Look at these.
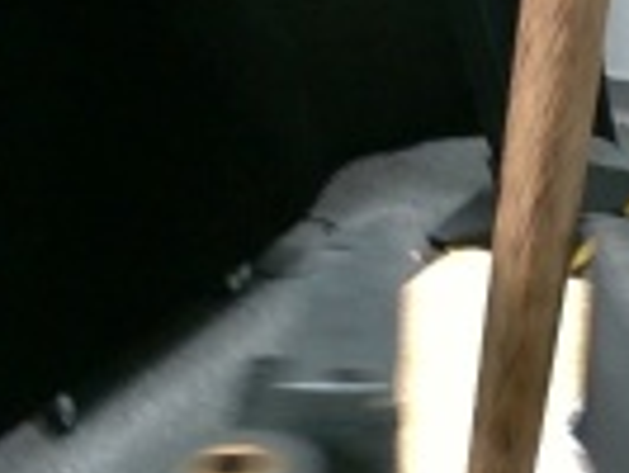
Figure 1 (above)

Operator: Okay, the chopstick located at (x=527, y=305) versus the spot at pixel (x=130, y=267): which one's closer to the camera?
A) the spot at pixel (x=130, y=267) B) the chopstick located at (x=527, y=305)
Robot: B)
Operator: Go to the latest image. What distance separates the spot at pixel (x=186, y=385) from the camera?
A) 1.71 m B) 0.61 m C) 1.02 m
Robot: A)
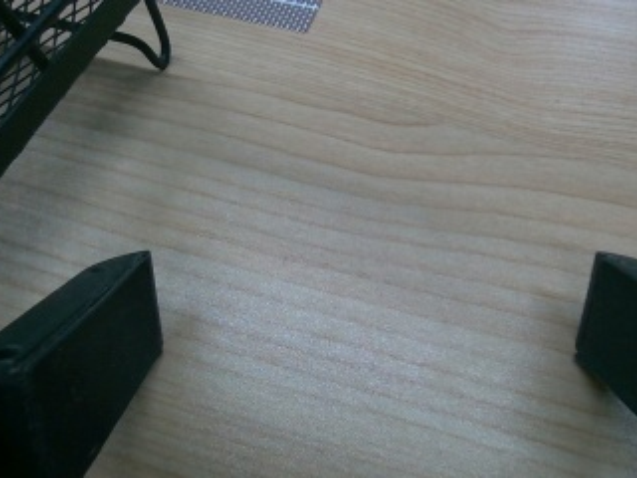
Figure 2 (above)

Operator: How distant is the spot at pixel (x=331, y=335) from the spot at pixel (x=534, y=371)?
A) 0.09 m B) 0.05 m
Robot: B)
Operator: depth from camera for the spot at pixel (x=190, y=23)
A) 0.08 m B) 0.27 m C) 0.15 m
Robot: C)
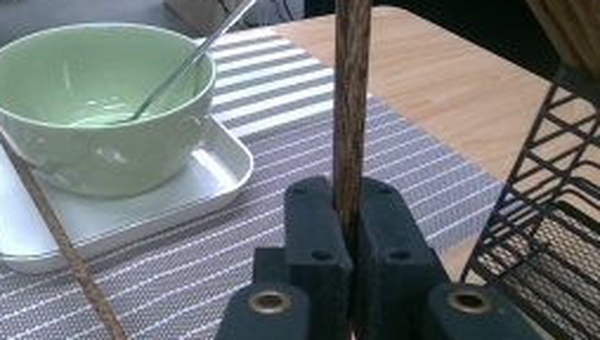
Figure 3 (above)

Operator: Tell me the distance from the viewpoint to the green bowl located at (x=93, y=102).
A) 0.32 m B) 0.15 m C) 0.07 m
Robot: A)
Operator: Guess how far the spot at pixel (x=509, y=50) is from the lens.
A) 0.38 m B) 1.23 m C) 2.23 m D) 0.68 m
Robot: B)
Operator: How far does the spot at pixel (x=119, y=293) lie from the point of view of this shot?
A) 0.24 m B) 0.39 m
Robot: A)
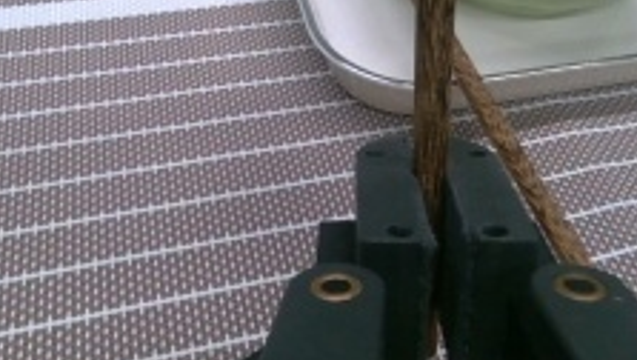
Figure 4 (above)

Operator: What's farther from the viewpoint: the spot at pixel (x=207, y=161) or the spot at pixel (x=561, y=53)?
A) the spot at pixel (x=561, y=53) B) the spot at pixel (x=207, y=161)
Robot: A)
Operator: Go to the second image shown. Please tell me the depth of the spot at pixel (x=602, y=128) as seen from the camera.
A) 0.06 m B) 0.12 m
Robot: B)
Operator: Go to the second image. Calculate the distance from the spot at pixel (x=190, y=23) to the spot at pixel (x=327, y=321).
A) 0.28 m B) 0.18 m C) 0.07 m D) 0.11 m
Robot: D)
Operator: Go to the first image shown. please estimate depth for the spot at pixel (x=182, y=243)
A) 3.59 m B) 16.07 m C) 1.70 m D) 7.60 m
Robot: C)
